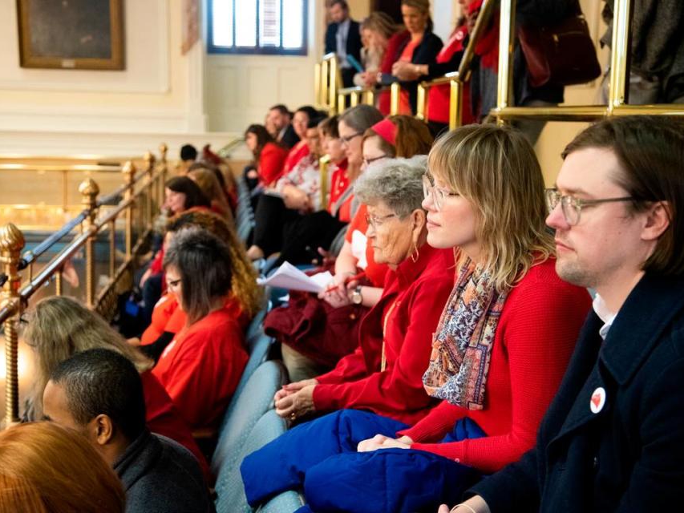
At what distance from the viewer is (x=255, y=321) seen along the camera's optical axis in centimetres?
339

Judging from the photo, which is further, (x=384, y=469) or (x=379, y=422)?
(x=379, y=422)

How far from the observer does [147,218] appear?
7.68m

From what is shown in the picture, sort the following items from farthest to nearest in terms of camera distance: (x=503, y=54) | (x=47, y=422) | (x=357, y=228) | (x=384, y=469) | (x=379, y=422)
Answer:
1. (x=357, y=228)
2. (x=503, y=54)
3. (x=379, y=422)
4. (x=384, y=469)
5. (x=47, y=422)

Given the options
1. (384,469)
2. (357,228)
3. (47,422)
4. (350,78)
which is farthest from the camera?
(350,78)

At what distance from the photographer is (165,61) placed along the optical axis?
11.6 m

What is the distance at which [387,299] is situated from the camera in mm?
2433

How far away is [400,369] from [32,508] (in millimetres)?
1173

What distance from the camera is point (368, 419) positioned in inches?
77.2

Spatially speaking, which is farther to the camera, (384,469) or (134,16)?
(134,16)

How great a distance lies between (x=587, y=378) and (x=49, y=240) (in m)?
2.41

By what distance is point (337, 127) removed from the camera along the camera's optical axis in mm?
4391

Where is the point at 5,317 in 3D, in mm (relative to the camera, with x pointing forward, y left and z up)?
(2623, 982, -177)

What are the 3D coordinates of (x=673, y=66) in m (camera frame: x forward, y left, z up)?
(2.79, -1.02, 0.58)

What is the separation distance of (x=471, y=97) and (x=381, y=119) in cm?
42

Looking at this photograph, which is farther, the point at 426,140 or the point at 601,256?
the point at 426,140

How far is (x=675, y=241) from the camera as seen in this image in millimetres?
1210

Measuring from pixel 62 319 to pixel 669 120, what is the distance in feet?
5.71

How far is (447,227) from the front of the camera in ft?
5.94

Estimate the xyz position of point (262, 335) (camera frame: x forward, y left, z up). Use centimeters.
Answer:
(309, 27, -27)

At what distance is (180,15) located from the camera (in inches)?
452

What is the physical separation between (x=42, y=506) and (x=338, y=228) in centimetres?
326

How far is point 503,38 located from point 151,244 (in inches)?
198
